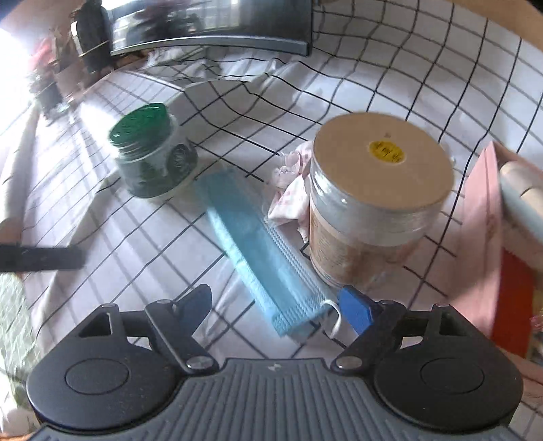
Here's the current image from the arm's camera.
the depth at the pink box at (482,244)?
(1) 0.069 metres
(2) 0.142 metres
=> (2) 0.142 metres
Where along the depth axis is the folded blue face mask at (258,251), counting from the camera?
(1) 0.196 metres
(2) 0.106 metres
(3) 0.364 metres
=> (1) 0.196 metres
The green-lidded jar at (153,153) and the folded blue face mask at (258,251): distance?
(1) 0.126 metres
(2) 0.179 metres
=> (1) 0.126 metres
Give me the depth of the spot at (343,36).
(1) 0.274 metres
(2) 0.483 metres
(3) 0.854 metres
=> (1) 0.274 metres
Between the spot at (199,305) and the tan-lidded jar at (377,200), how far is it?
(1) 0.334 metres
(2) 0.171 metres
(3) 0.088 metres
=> (3) 0.088 metres
